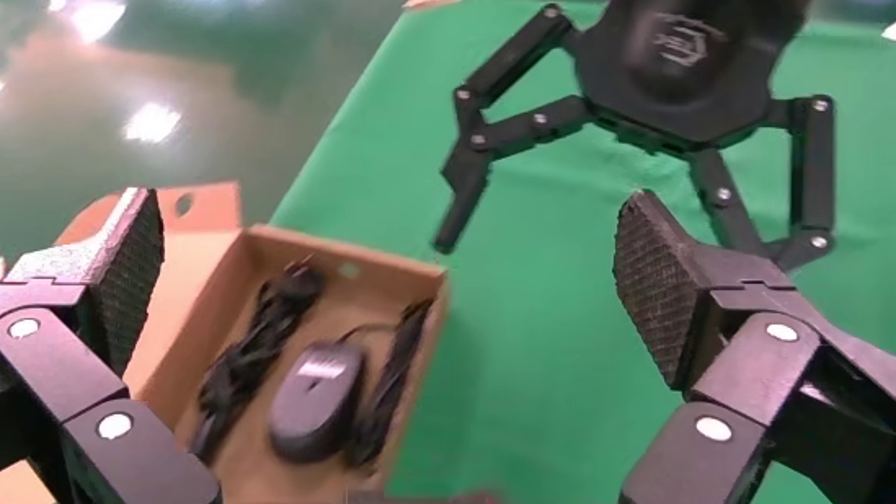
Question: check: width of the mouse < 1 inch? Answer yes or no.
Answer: No

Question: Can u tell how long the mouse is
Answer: That's around 3.4 inches.

